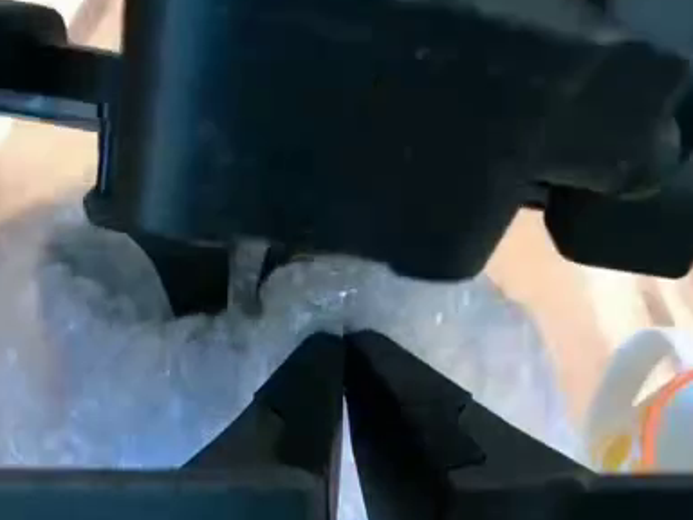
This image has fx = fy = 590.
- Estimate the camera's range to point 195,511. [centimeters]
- around 3.4 centimeters
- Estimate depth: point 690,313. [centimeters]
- around 35.6 centimeters
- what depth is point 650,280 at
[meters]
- around 0.368 meters
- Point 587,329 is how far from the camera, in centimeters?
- around 32.6 centimeters
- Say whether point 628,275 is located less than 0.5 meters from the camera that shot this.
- yes
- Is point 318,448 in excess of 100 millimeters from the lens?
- no
